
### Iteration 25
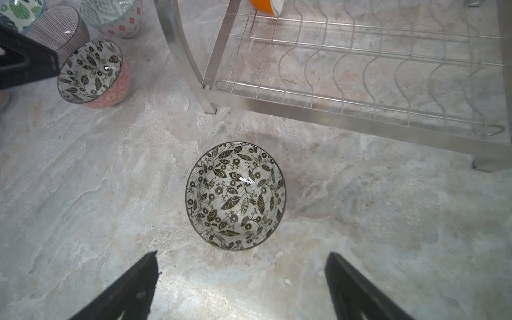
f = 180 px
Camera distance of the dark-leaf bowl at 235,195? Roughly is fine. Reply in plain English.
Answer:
The dark-leaf bowl at 235,195 lies at roughly 259 mm from the camera.

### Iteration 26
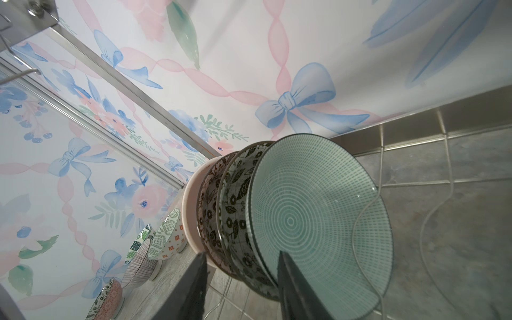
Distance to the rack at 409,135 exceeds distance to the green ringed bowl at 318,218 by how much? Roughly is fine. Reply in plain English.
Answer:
The distance from the camera to the rack at 409,135 exceeds that to the green ringed bowl at 318,218 by 26 mm.
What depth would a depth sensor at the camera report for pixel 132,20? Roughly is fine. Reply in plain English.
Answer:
Along the camera's viewing axis, pixel 132,20 is 301 mm out.
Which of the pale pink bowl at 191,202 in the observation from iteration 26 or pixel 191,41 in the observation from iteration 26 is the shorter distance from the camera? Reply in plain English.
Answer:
Between the pale pink bowl at 191,202 in the observation from iteration 26 and pixel 191,41 in the observation from iteration 26, the one that comes first in depth is the pale pink bowl at 191,202 in the observation from iteration 26.
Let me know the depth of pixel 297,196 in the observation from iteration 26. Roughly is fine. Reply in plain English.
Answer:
Relative to the camera, pixel 297,196 in the observation from iteration 26 sits at a depth of 142 mm.
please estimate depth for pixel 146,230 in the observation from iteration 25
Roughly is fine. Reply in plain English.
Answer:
Pixel 146,230 in the observation from iteration 25 sits 268 mm from the camera.
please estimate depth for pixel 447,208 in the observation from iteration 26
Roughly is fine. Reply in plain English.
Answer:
Seen from the camera, pixel 447,208 in the observation from iteration 26 lies at a depth of 141 mm.
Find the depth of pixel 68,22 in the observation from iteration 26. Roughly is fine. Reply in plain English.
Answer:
The camera is separated from pixel 68,22 in the observation from iteration 26 by 363 mm.
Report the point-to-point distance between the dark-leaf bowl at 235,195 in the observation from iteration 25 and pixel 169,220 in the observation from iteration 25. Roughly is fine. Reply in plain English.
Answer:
distance from the dark-leaf bowl at 235,195 in the observation from iteration 25 to pixel 169,220 in the observation from iteration 25 is roughly 106 mm
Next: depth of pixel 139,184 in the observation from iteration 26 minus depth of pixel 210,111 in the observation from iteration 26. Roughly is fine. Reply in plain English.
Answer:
From the viewpoint, pixel 139,184 in the observation from iteration 26 is farther than pixel 210,111 in the observation from iteration 26 by approximately 380 mm.
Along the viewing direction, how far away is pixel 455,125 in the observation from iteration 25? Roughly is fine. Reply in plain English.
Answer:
From where the picture was taken, pixel 455,125 in the observation from iteration 25 is about 250 mm away.
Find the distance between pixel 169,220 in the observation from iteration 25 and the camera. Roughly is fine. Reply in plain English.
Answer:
The depth at pixel 169,220 in the observation from iteration 25 is 269 mm.
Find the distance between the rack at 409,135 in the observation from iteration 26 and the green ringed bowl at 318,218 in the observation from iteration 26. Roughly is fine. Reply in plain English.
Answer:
As the crow flies, the rack at 409,135 in the observation from iteration 26 to the green ringed bowl at 318,218 in the observation from iteration 26 is 120 mm.
